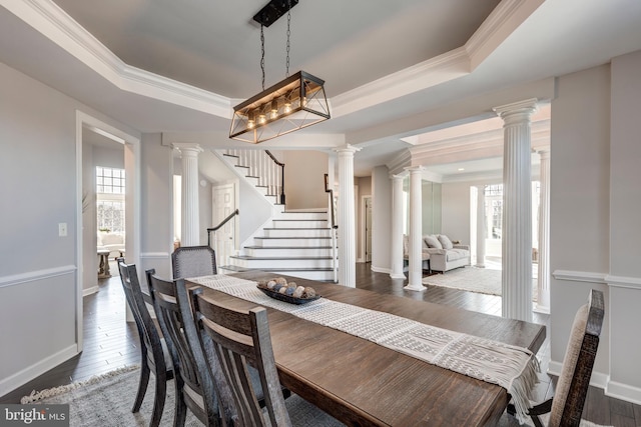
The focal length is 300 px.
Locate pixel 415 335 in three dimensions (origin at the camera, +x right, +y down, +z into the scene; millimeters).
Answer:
(440, 568, 1390)

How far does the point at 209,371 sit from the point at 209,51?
2.42m

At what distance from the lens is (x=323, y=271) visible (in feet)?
16.2

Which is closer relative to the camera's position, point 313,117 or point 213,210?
point 313,117

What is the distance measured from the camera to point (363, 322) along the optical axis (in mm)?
1556

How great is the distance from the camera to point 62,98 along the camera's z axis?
9.13 ft

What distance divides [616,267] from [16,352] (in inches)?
183

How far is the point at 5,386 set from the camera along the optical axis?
2248mm

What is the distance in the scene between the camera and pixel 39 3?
5.92 feet

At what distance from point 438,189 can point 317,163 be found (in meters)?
3.96

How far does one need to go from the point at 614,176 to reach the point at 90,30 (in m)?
3.98

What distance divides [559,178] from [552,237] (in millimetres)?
500

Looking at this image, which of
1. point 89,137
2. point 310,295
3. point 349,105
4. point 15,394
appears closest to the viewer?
point 310,295

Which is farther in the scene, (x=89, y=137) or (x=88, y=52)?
(x=89, y=137)

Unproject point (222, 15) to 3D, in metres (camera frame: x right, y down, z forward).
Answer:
(-0.66, -1.35, 2.03)

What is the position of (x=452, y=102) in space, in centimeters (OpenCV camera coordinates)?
(133, -112, 302)

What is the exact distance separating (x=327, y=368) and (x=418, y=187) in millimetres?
5250

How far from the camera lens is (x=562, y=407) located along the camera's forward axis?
872mm

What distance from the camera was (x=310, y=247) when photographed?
5453mm

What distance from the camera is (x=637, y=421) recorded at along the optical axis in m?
1.94

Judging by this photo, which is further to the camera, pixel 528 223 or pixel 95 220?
pixel 95 220

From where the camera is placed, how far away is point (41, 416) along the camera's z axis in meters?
1.91

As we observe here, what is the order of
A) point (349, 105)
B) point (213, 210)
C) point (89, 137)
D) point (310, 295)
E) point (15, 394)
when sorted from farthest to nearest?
point (213, 210)
point (89, 137)
point (349, 105)
point (15, 394)
point (310, 295)
